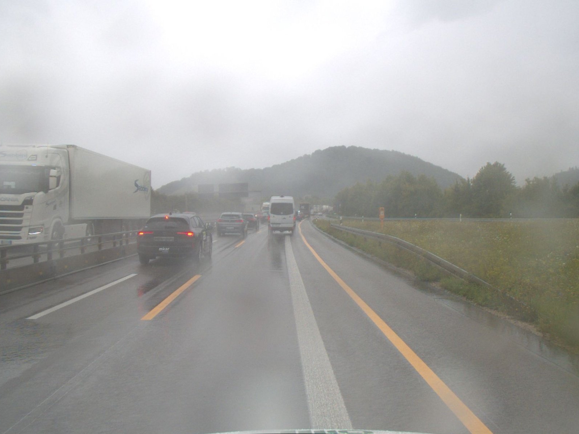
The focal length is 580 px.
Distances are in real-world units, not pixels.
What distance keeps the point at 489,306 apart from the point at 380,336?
3.74 meters

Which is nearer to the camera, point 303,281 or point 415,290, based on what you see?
point 415,290

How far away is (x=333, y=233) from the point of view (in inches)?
1730

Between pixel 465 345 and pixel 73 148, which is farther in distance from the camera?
pixel 73 148

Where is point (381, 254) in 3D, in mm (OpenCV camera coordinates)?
(3394, 1316, 21434)

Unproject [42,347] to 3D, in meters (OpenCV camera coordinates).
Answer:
(-5.14, 2.59, 12.26)

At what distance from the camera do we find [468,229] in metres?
37.7

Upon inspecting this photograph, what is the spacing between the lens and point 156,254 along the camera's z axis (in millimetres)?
16022

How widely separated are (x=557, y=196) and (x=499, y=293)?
56.8 meters

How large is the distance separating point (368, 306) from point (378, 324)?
1.47 metres

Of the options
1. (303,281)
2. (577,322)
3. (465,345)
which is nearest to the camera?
(465,345)

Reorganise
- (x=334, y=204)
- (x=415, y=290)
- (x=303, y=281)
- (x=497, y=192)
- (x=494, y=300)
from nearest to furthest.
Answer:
1. (x=494, y=300)
2. (x=415, y=290)
3. (x=303, y=281)
4. (x=334, y=204)
5. (x=497, y=192)

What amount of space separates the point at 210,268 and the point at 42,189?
974 cm

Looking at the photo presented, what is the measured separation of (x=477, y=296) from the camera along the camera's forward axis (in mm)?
11110

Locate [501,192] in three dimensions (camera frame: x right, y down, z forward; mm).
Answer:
(26169, -2852, 71921)

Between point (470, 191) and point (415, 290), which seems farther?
point (470, 191)

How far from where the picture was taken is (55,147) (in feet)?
77.4

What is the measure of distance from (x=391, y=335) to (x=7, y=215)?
61.7 feet

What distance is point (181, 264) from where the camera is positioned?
16043mm

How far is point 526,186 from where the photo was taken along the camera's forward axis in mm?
66053

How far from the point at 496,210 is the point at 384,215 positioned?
29962 mm

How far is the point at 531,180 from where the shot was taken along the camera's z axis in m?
67.1

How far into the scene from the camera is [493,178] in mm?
71538
